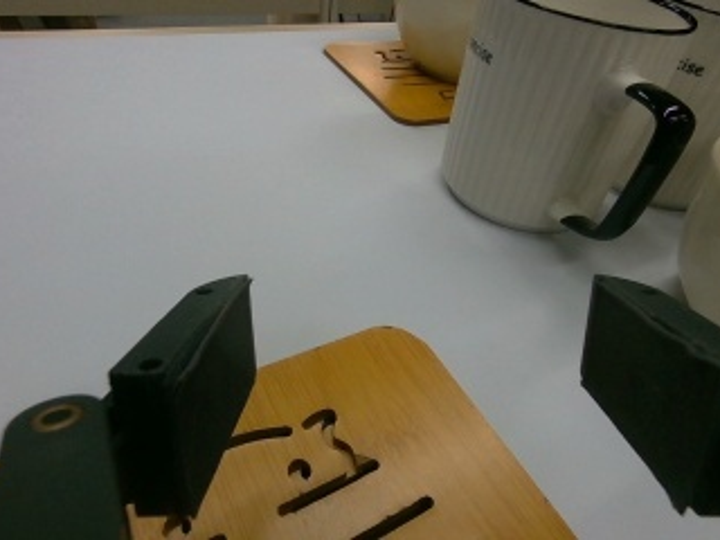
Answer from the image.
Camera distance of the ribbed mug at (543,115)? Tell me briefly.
Maybe 19.4 centimetres.
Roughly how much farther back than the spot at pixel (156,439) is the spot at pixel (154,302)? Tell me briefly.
Approximately 11.2 centimetres.
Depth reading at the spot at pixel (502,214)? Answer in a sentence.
That's 22.9 centimetres.
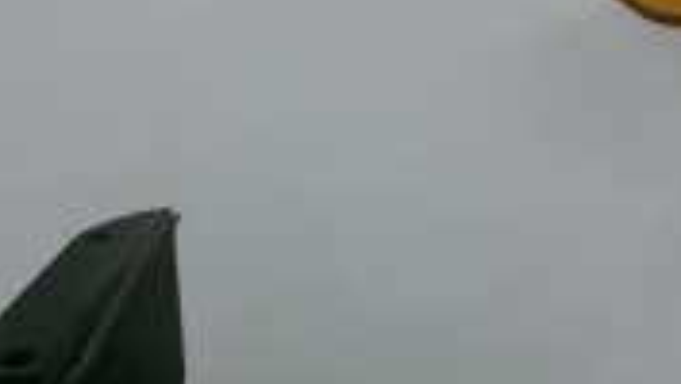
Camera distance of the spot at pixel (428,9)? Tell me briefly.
Maybe 28.3 centimetres.
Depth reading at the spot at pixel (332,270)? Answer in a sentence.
That's 19.6 centimetres.
